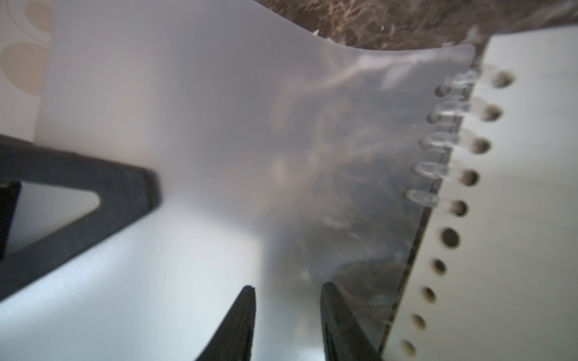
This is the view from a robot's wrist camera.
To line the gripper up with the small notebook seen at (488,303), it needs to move 0.07 m right.
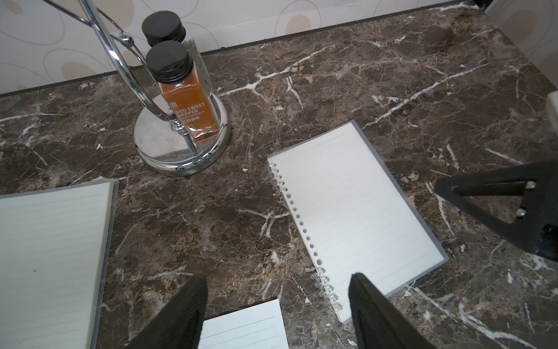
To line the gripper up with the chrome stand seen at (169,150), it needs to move 0.15 m left.
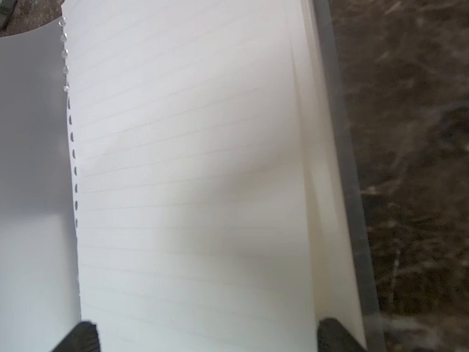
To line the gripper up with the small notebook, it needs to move 0.03 m left.
